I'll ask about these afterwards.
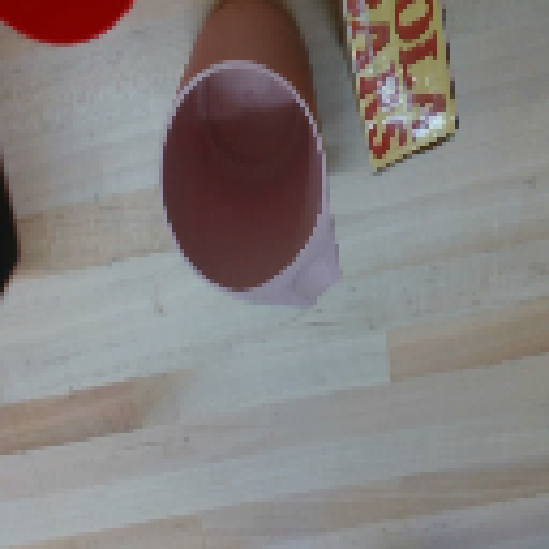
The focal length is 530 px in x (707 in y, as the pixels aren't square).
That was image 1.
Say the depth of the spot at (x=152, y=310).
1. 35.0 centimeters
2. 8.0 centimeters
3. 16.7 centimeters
1
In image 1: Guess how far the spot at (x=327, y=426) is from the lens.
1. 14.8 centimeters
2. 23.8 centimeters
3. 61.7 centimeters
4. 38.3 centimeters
4
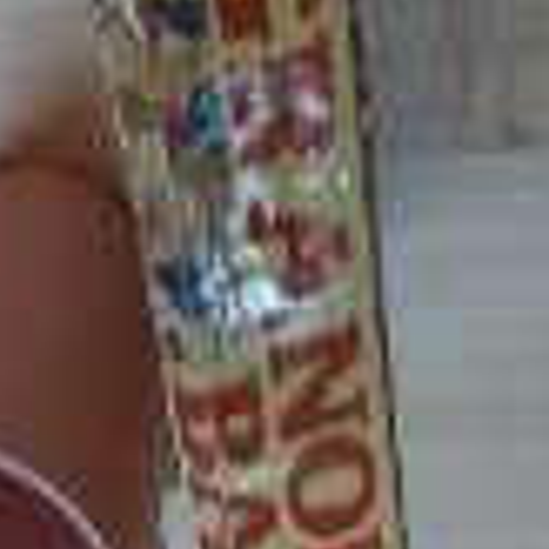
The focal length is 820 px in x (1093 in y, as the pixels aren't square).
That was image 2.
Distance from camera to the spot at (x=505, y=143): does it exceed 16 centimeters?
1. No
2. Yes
2
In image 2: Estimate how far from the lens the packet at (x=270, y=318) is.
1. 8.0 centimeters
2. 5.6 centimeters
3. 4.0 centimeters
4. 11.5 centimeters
4
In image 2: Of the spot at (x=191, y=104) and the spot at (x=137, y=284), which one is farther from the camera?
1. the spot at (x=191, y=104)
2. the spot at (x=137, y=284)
2
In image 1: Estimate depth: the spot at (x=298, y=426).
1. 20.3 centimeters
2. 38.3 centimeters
2
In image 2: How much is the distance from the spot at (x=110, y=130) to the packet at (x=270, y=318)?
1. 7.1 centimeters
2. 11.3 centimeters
2
